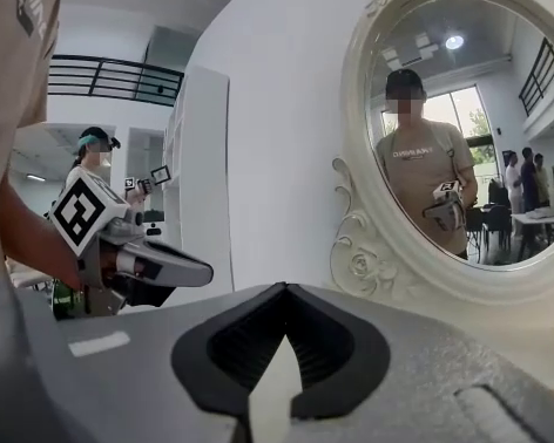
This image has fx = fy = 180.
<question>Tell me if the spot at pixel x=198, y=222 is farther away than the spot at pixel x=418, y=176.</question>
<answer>Yes</answer>
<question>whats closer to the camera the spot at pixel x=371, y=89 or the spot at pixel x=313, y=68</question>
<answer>spot at pixel x=371, y=89</answer>
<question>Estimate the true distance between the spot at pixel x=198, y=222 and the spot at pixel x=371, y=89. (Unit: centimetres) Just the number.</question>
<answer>83.3</answer>
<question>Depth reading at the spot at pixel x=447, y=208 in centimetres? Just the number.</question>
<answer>23.3</answer>
